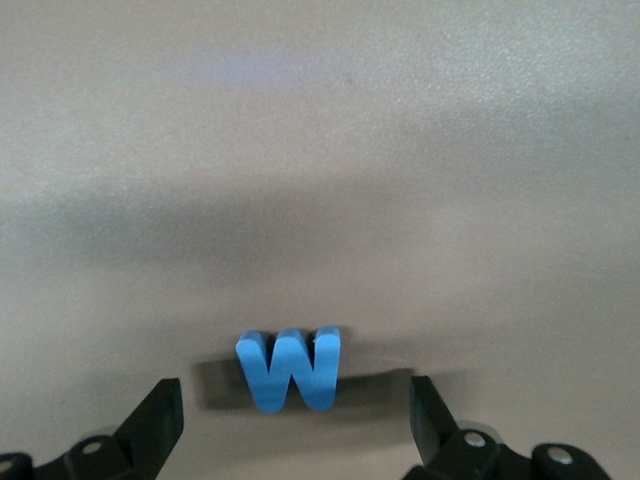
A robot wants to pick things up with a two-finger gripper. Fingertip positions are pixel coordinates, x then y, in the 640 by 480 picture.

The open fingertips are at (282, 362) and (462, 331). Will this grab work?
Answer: No

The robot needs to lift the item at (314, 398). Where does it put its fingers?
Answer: [[218, 371], [369, 362]]

